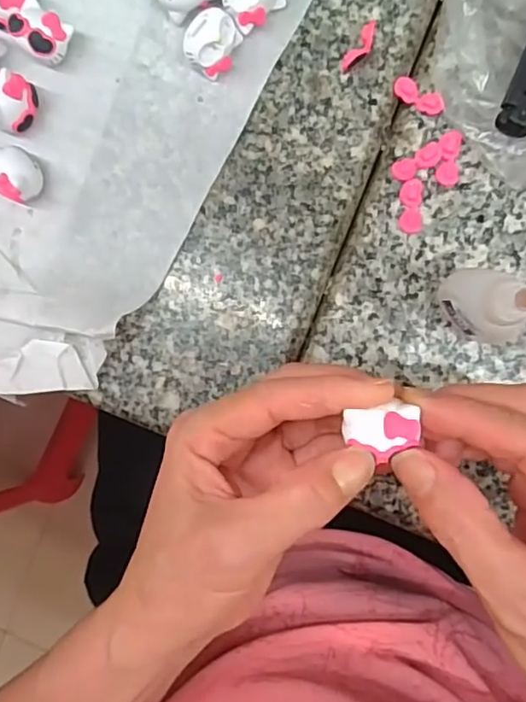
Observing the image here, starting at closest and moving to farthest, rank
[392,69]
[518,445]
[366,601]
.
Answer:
[518,445] < [392,69] < [366,601]

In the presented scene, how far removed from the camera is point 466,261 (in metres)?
0.28

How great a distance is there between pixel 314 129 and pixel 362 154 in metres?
0.03

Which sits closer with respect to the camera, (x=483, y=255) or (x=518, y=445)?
(x=518, y=445)

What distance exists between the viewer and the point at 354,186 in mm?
278

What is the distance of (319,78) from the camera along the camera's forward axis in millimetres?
278

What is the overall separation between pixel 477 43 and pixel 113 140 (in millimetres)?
174

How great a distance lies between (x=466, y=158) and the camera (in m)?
0.28

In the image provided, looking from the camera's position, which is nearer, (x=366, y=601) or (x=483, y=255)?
(x=483, y=255)

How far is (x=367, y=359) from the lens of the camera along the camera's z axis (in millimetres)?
284

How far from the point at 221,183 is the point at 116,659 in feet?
0.68

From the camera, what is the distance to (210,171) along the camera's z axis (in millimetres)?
282

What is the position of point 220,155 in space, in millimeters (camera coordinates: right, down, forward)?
(-20, -93, 281)

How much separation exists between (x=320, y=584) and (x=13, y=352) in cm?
21.5

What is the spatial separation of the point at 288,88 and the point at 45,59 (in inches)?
4.52

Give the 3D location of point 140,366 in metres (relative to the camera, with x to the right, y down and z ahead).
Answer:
(-0.060, 0.008, 0.289)

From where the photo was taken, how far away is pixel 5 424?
109.7 cm

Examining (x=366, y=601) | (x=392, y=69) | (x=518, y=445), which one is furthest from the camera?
(x=366, y=601)

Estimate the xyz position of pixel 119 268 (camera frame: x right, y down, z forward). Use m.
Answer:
(-0.070, -0.040, 0.285)

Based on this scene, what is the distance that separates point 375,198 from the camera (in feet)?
0.93

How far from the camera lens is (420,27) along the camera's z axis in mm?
274

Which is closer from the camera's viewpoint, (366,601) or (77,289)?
(77,289)

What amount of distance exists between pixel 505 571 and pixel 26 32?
291mm
